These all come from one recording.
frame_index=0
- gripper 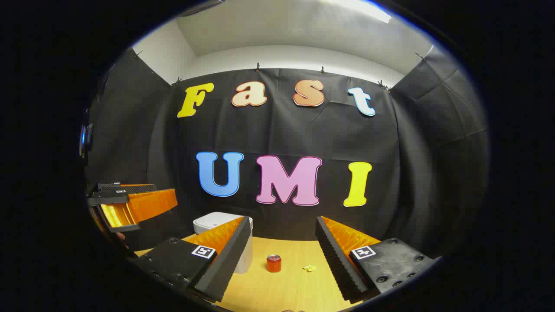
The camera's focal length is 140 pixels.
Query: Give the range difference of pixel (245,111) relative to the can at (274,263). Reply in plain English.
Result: Around 43.8 centimetres deeper.
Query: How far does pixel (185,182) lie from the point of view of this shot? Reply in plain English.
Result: That's 81.7 centimetres.
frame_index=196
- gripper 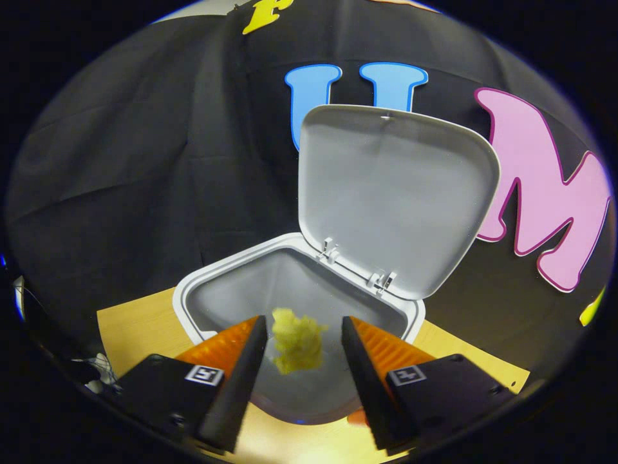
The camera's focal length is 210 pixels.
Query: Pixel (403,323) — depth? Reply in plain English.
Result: 16.6 centimetres from the camera.
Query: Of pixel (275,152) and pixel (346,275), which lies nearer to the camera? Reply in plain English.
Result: Pixel (346,275), I think.
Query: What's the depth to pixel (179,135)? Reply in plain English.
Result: Depth: 43.7 centimetres.
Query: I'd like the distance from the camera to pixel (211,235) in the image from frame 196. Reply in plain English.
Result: Around 66.8 centimetres.
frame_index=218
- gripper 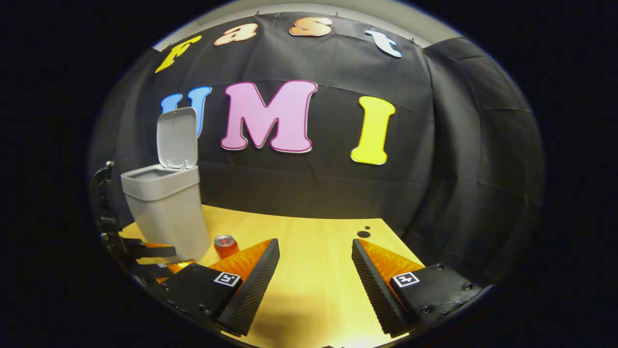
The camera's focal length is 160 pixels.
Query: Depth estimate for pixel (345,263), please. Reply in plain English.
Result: Roughly 39.4 centimetres from the viewpoint.
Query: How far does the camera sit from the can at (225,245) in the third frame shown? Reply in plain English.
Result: The camera is 28.8 centimetres from the can at (225,245) in the third frame shown.
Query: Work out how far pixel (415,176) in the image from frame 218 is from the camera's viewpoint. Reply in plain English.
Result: Pixel (415,176) in the image from frame 218 sits about 69.3 centimetres away.
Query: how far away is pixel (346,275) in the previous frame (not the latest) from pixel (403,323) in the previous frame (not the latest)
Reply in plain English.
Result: Best guess: 8.5 centimetres.
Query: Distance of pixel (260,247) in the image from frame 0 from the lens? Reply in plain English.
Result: About 68.4 centimetres from the camera.
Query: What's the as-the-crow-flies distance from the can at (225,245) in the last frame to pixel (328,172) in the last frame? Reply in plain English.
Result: Best guess: 48.0 centimetres.
